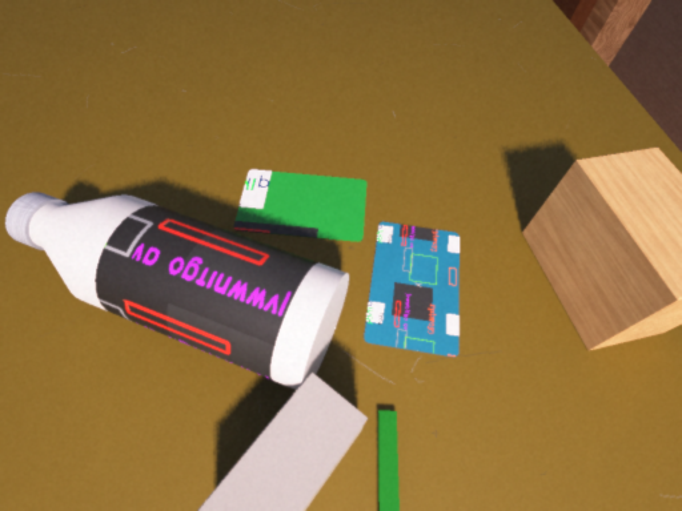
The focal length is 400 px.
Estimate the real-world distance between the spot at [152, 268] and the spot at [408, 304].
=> 14.1 centimeters
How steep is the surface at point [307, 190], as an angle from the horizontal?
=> 0°
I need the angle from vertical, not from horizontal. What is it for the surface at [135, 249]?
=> 77°
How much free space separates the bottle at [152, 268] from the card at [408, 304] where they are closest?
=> 1.7 centimeters
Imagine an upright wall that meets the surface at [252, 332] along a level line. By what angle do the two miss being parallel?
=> 48°
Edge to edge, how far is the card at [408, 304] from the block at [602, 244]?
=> 4.4 centimeters
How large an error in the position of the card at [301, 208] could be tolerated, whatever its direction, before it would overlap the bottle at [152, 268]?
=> 3.0 centimeters
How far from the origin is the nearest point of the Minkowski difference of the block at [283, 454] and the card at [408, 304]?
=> 4.0 centimeters
